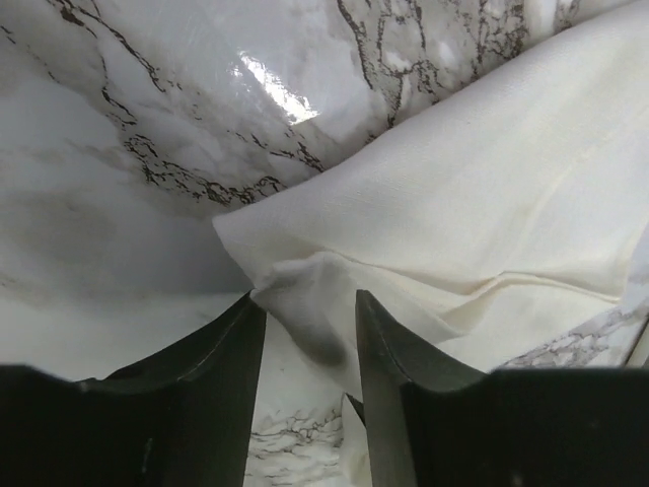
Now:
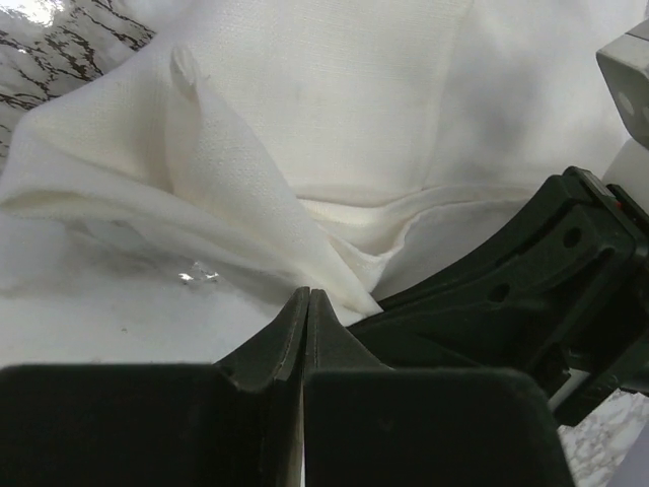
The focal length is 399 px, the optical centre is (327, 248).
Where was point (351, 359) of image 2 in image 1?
on the gripper
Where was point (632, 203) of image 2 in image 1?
moved
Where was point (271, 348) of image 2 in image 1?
on the gripper
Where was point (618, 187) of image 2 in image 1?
moved
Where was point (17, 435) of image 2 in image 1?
on the gripper
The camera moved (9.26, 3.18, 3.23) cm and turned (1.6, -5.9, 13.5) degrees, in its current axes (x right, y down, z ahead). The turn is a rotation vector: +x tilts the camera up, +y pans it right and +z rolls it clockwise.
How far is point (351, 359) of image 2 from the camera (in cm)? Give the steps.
Same point in image 1: it moves with the camera, so can't triangulate
Depth: about 8.2 cm
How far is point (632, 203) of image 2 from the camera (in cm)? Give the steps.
Same point in image 1: it moved, so can't triangulate
Depth: about 14.7 cm
